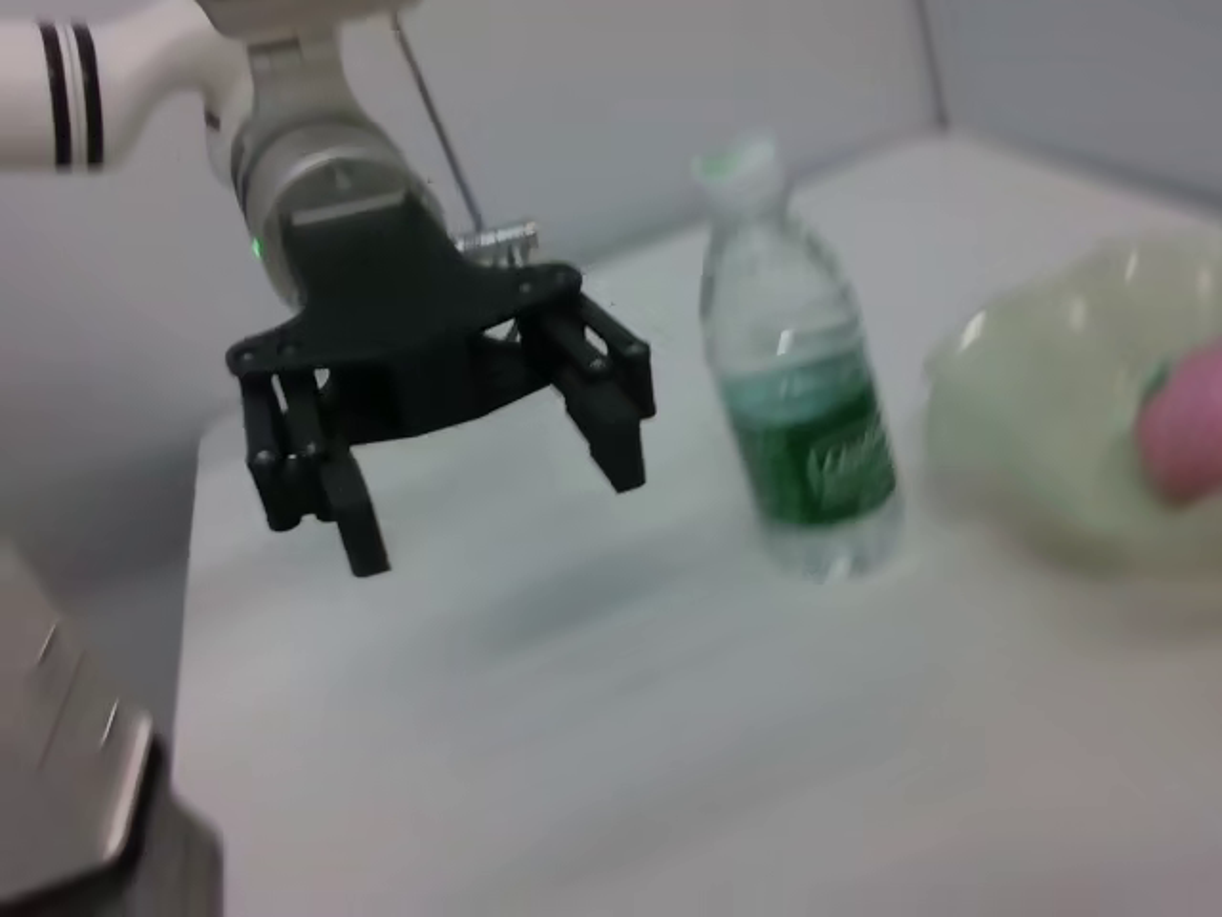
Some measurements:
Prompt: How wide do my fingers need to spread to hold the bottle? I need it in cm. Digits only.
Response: 5.8

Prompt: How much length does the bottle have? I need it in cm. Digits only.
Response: 17.7

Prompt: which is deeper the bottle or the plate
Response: plate

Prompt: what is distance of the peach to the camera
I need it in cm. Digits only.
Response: 41.4

